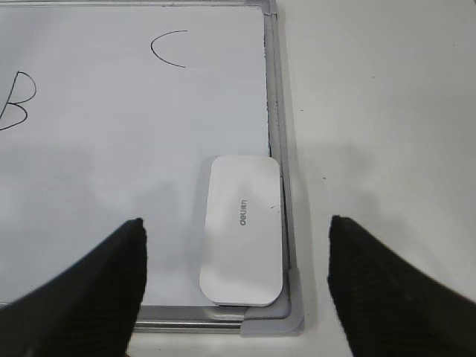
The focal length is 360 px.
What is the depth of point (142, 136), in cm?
37.7
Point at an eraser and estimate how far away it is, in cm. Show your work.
Location: (242, 230)
Edge pixels: (204, 230), (282, 230)
Apparent size = 282 - 204 = 78 px
Actual size ≈ 6.0 cm
Distance from the camera = focal length · actual size / apparent size = 360 · 6.0 / 78 = 27.7 cm
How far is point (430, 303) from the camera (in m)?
0.072
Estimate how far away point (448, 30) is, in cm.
49.3
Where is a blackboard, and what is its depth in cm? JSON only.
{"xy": [111, 149], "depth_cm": 36.7}
